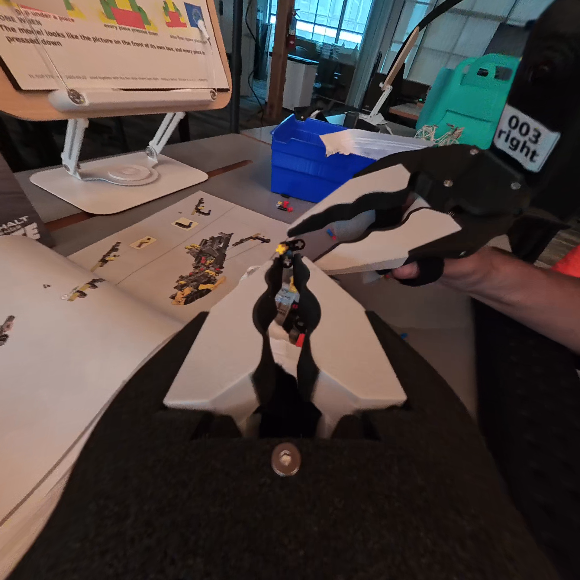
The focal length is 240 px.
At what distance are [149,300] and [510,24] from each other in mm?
7223

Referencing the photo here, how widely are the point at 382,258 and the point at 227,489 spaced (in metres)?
0.141

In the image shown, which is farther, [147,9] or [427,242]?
[147,9]

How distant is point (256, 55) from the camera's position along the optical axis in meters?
4.894

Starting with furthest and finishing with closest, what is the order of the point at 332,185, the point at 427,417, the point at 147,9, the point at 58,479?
the point at 332,185 > the point at 147,9 > the point at 58,479 > the point at 427,417

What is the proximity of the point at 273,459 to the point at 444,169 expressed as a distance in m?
0.208

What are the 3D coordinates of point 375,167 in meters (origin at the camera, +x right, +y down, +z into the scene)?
(0.065, -0.092, 0.184)

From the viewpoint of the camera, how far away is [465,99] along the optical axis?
0.967 meters

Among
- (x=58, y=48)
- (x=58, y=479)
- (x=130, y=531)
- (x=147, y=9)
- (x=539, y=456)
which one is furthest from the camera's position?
(x=147, y=9)

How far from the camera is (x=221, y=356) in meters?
0.077

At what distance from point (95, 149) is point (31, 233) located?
237.4cm

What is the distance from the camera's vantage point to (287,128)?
1.653 ft

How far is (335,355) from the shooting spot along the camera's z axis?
7.8 centimetres

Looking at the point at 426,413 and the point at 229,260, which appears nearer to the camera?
the point at 426,413

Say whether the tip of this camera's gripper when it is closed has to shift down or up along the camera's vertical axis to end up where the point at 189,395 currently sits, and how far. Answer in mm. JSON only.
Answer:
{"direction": "down", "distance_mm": 43}

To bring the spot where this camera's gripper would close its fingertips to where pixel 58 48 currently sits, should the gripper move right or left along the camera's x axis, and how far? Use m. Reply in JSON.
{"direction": "left", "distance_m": 0.224}

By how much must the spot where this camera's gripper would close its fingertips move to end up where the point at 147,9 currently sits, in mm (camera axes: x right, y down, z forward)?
(-172, -323, 141)

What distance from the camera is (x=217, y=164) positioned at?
0.534 m

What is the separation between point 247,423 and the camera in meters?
0.158

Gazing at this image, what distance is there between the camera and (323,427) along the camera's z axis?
0.595 feet

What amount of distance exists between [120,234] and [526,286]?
457 mm

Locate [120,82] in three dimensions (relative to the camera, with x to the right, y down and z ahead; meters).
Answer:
(-0.194, -0.237, 0.279)

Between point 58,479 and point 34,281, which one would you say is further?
point 34,281

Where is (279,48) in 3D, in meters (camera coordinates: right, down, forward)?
(-0.148, -3.419, 3.449)

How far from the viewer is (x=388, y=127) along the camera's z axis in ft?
4.220

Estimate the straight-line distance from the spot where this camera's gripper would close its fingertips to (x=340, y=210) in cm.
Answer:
6.2

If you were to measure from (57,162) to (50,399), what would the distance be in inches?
82.65
